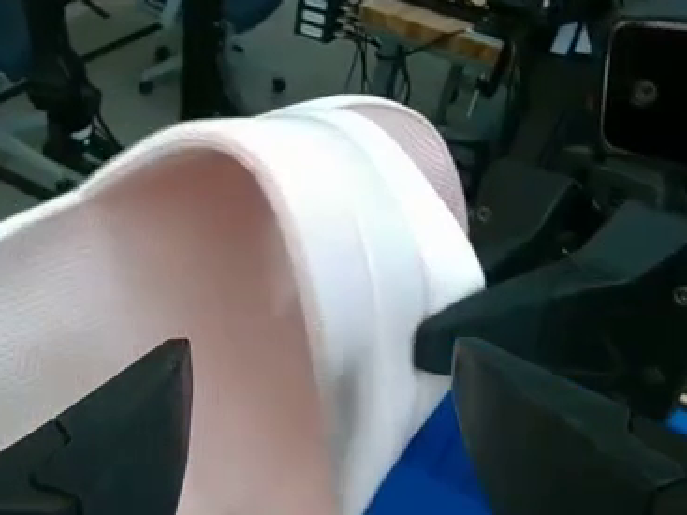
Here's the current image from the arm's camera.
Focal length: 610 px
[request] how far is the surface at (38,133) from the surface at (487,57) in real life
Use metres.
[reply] approximately 1.584 metres
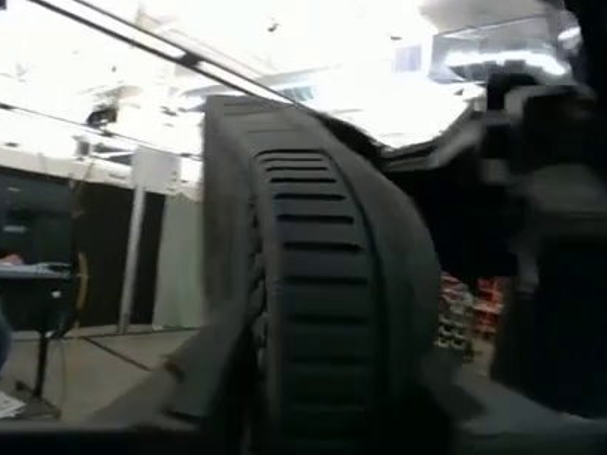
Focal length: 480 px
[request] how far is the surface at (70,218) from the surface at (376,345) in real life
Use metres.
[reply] approximately 3.156 metres
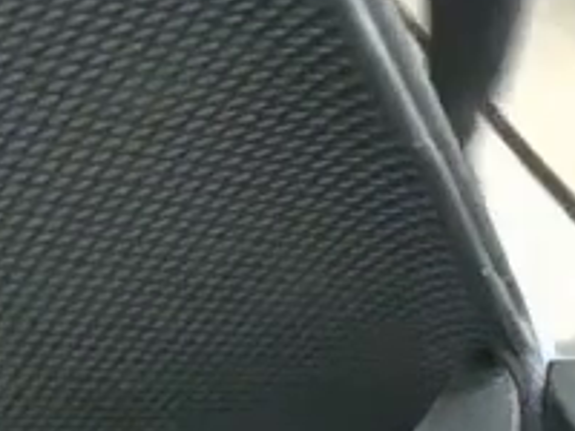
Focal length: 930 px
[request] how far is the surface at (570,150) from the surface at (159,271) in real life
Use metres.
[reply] approximately 2.981 metres
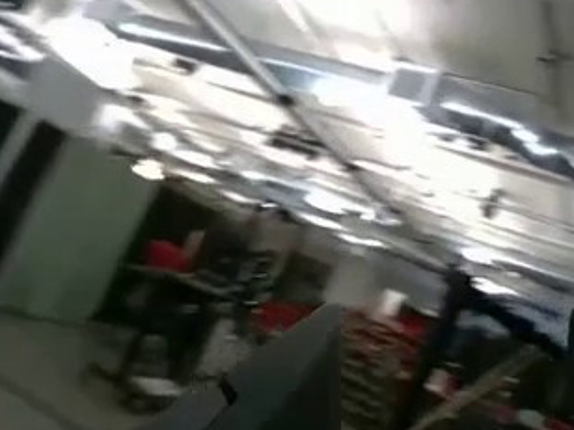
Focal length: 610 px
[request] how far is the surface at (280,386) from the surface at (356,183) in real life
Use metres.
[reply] approximately 5.040 metres
